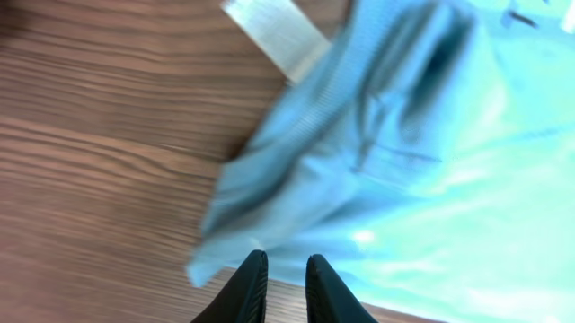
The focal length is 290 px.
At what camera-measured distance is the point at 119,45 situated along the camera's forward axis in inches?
6.11

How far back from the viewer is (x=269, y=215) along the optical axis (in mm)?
149

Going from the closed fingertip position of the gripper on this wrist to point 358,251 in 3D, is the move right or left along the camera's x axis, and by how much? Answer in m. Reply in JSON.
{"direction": "right", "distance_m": 0.042}

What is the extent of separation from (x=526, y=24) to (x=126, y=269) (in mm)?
263

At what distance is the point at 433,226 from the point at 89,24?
21.9cm

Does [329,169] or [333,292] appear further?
[329,169]

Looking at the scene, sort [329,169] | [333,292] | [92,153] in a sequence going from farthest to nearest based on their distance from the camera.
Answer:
[92,153] → [329,169] → [333,292]

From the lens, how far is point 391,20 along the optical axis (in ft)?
0.46

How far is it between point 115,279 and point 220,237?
0.317 feet

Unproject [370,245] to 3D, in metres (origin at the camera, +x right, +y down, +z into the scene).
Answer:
(0.048, 0.049, 0.171)

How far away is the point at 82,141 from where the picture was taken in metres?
0.17

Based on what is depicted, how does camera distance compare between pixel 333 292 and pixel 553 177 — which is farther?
pixel 553 177

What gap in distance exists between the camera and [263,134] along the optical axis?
0.16 metres

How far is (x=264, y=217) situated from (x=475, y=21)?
0.448 feet

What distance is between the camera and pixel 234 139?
0.16 m

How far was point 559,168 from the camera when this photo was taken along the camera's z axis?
0.15 metres

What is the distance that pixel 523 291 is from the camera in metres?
0.17

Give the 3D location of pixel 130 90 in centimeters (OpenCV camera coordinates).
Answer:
(-8.8, -4.0, 16.1)

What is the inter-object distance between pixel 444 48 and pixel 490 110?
0.118 ft

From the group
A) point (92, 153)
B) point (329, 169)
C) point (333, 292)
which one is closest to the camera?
point (333, 292)

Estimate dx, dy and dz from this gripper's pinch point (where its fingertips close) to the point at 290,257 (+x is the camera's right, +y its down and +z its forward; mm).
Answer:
(2, 23, 76)

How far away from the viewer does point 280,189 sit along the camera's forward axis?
5.93 inches

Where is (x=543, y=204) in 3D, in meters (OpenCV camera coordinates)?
(0.138, 0.023, 0.157)

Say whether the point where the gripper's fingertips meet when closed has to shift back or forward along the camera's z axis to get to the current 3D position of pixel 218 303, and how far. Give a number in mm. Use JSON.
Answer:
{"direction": "back", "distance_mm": 34}

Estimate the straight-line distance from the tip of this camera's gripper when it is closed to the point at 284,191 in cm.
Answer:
5.7
